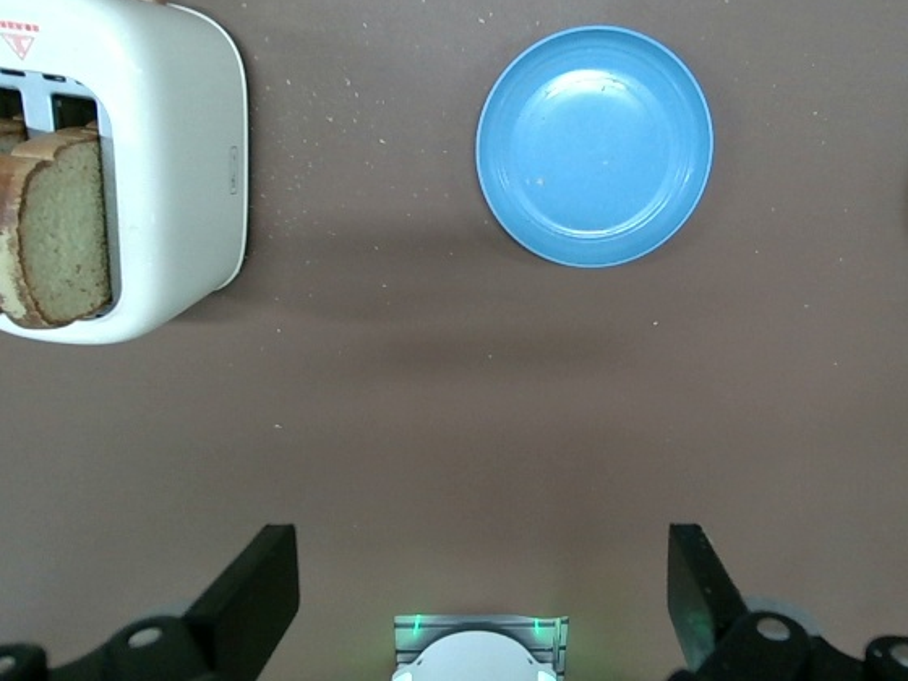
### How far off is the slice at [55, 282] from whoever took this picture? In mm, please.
Around 351 millimetres.

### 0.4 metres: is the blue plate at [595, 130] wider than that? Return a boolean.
false

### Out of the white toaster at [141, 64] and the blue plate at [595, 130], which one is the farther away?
The blue plate, I'd say.

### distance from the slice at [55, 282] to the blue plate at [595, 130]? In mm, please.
About 397 millimetres, straight-line.

